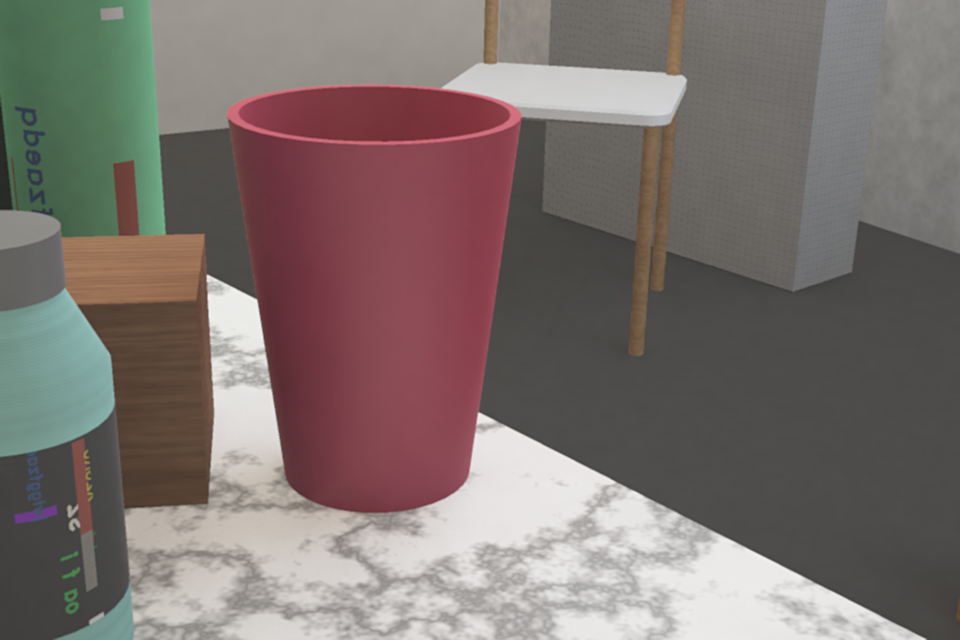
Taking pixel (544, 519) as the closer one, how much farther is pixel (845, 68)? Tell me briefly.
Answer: Roughly 227.1 centimeters farther from the camera.
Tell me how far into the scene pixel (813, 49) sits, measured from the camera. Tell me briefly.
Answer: Approximately 257.3 centimeters.
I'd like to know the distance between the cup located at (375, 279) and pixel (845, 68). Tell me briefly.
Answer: I get 248.5 centimeters.
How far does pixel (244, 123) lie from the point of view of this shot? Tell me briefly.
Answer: 33.4 centimeters or so.
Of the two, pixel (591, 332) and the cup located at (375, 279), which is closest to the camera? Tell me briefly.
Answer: The cup located at (375, 279), by the look of it.
